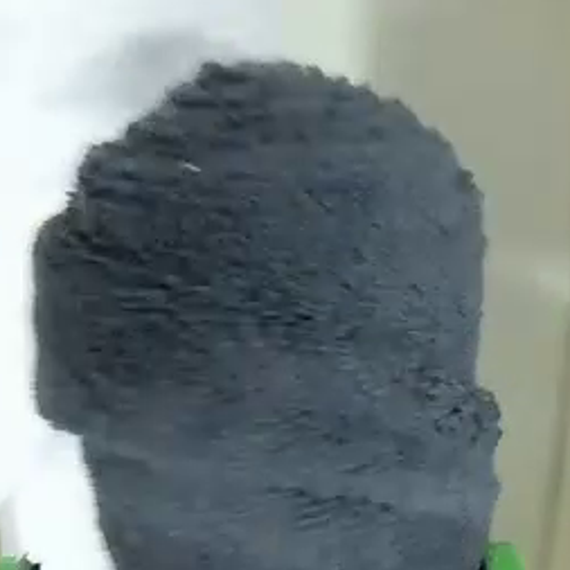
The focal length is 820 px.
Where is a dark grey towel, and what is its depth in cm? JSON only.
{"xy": [278, 476], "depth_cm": 10.4}
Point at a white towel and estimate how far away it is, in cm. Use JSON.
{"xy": [30, 93], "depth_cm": 14.5}
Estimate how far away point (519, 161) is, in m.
0.22
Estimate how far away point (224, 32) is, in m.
0.16
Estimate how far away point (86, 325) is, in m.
0.10
